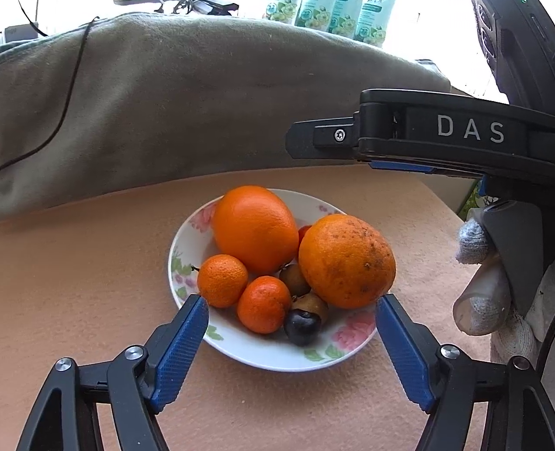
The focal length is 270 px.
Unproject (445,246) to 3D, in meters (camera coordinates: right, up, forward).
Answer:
(0.219, -0.027, 0.301)

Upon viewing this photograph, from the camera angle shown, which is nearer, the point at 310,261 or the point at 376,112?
the point at 376,112

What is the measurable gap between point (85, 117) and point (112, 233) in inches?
4.54

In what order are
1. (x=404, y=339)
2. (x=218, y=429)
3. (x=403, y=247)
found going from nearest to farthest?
(x=404, y=339) → (x=218, y=429) → (x=403, y=247)

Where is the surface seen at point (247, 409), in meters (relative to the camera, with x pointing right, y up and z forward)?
(-0.022, -0.120, 0.145)

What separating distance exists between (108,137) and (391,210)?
340 mm

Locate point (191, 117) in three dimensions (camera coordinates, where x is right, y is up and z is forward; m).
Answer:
(-0.084, 0.104, 0.235)

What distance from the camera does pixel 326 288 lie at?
0.565 feet

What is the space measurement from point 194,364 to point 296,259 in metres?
0.113

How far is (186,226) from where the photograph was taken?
21.9 centimetres

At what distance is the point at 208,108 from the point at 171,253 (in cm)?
14.2

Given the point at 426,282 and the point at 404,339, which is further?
the point at 426,282

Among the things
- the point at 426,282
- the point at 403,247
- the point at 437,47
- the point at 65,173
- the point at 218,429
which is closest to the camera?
the point at 218,429

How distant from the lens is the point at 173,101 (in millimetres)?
214

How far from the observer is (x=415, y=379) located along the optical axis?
0.217 feet

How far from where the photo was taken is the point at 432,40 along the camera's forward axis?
103.3cm

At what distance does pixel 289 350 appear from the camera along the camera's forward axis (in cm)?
16.5

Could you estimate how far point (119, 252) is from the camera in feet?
0.717

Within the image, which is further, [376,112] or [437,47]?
[437,47]

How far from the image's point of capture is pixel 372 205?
0.332m

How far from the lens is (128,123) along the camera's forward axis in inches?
8.09

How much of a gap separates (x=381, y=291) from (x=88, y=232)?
0.273m

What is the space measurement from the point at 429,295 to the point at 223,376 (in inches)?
8.22
